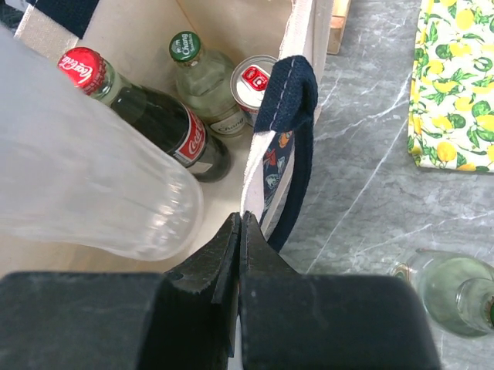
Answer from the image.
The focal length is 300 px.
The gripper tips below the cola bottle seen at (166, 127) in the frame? yes
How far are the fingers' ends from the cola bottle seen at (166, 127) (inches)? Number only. 4.9
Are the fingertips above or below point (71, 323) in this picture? above
